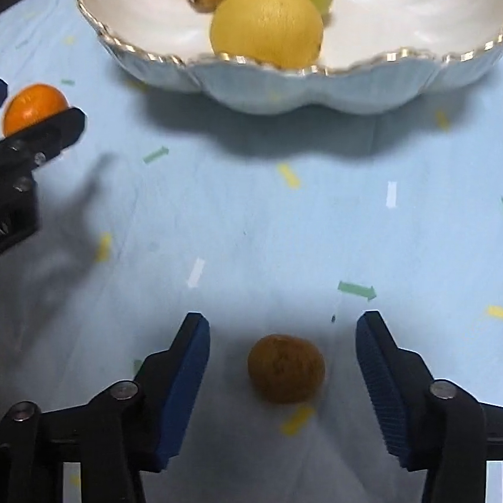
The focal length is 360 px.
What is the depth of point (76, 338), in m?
0.138
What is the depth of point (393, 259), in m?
0.152
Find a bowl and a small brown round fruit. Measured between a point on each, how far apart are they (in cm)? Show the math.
Bowl: pixel (422, 17), depth: about 22.2 cm
Small brown round fruit: pixel (284, 365), depth: about 11.5 cm
Difference in the image plane: about 22.6 cm
Depth difference = 22.2 - 11.5 = 10.7 cm
Total distance = sqrt(difference in the image plane^2 + depth difference^2) = sqrt(22.6^2 + 10.7^2) = 25.0 cm
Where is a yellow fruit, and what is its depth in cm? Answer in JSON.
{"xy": [265, 23], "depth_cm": 15.2}
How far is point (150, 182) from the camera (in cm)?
17.5
